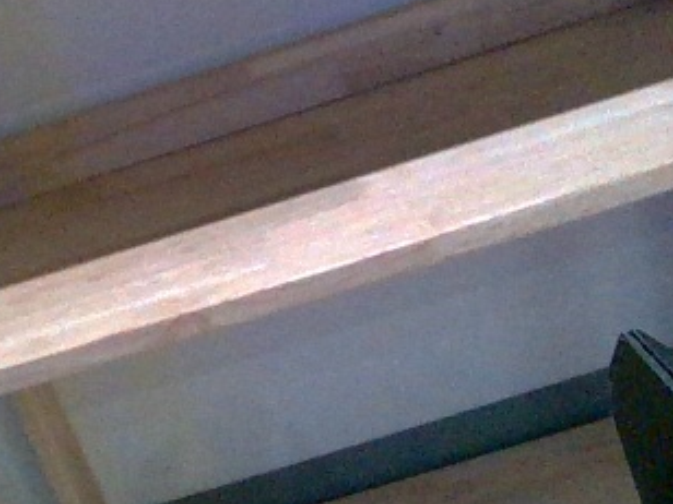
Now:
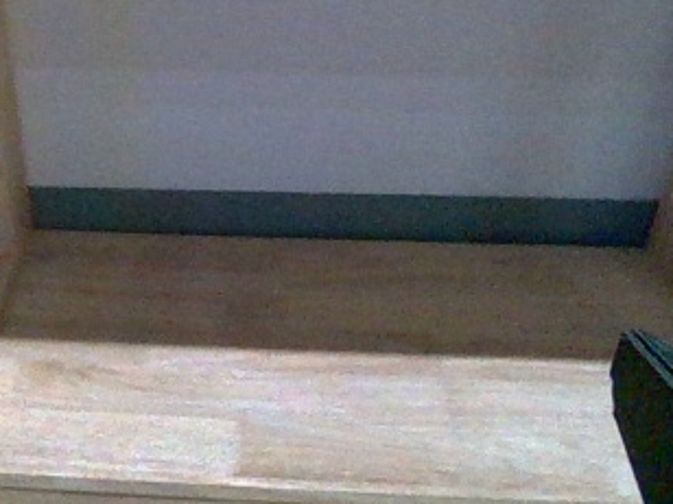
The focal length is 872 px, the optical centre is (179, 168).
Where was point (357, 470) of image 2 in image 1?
out of view
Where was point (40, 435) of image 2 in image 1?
out of view
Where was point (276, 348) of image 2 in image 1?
out of view
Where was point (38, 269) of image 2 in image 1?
out of view
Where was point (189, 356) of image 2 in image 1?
out of view
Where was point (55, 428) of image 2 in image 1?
out of view
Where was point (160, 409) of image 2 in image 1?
out of view
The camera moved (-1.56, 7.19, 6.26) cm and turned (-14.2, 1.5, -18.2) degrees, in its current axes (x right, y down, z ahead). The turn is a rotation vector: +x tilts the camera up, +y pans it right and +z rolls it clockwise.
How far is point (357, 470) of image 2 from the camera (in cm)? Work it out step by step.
In image 1: out of view, so can't triangulate
Estimated depth ≈ 63.6 cm
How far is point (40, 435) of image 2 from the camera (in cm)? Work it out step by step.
In image 1: out of view, so can't triangulate
Estimated depth ≈ 66.5 cm
